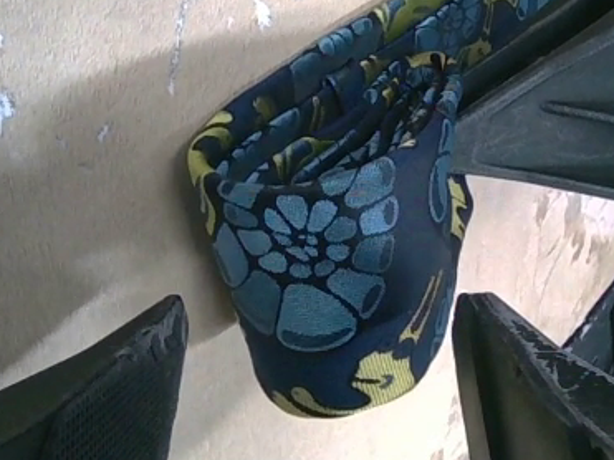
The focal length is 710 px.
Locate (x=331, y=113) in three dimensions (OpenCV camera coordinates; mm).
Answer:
(7, -32, 194)

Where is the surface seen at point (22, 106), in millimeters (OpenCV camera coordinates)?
(-54, -24, 139)

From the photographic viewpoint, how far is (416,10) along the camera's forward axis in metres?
0.221

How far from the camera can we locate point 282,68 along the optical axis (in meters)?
0.187

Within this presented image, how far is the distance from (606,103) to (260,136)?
10.7cm

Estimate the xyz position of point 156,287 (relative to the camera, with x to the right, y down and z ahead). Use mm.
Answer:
(-35, 13, 174)

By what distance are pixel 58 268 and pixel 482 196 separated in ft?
0.627

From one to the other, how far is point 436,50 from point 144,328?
0.479 ft

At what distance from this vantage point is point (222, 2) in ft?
0.554

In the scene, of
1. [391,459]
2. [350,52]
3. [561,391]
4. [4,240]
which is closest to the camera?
[561,391]

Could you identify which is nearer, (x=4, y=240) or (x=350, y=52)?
(x=4, y=240)

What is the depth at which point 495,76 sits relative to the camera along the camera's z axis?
21.9 centimetres

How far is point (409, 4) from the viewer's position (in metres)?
0.218

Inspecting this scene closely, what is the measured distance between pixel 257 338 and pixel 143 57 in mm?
68

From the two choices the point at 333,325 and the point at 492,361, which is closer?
the point at 492,361

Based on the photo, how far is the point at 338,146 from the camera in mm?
183

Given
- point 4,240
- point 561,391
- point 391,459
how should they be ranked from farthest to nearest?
point 391,459 → point 4,240 → point 561,391

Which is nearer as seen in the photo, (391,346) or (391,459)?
(391,346)

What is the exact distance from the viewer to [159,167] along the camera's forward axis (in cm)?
16.6

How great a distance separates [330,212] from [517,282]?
215 millimetres

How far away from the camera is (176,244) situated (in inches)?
6.88

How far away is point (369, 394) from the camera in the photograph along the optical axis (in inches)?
6.47
